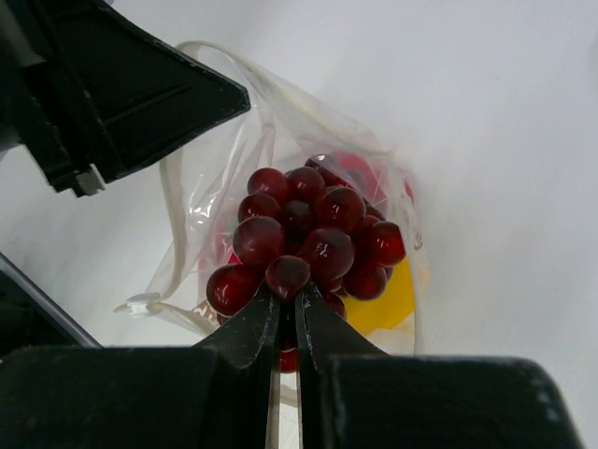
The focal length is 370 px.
From where this photo was taken, how far away is the point at column 211, row 338?
=> approximately 3.2 inches
The point at column 23, row 239 is how far from the camera?
=> approximately 19.6 inches
For this image, determine the depth of the point at column 576, row 304.
=> approximately 11.8 inches
in the picture how much farther away the point at column 432, row 286 is than the point at column 327, row 349
=> approximately 10.3 inches
How far from the point at column 211, row 338 is the point at column 23, row 239?
=> approximately 21.6 inches
closest to cam between the point at column 511, row 36 and the point at column 172, row 134?
=> the point at column 172, row 134
